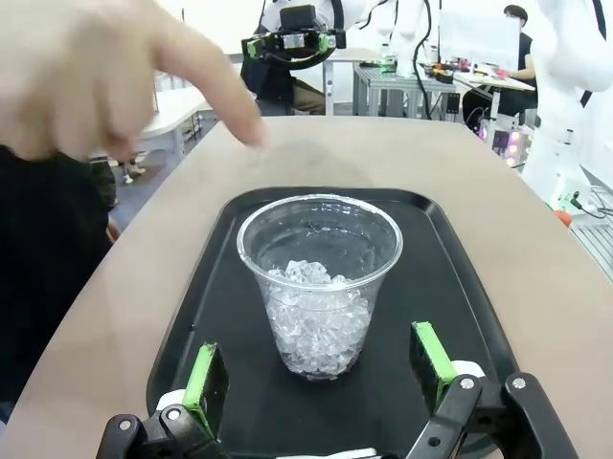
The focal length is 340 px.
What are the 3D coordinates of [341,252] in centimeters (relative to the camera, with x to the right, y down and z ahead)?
(1.9, 0.3, 24.0)

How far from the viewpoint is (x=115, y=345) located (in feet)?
0.833

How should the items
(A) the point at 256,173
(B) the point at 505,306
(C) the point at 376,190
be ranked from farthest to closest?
1. (A) the point at 256,173
2. (C) the point at 376,190
3. (B) the point at 505,306

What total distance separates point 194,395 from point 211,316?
0.645 ft

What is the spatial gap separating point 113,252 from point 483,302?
15.48 inches

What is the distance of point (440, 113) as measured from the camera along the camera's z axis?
2194mm

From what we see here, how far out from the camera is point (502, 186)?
1.609ft

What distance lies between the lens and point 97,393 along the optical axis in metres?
0.215

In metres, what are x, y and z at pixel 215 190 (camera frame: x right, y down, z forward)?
(-0.141, -0.083, 0.473)

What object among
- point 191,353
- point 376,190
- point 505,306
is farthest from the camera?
point 376,190

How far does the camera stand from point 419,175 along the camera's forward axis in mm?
510

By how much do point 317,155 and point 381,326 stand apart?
373mm

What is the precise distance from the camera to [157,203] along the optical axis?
17.60 inches

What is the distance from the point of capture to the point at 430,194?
1.508 ft

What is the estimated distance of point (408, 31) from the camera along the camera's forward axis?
1.903 metres

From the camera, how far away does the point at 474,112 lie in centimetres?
248.1

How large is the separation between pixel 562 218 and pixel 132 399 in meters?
0.613

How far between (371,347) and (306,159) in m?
0.377

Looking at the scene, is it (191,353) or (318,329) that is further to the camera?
(191,353)

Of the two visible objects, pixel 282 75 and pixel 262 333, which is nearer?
pixel 262 333

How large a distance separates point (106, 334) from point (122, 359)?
1.42 inches

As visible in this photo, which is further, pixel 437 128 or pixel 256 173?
pixel 437 128

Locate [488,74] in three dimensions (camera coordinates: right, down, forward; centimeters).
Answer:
(126.3, -126.6, 205.7)
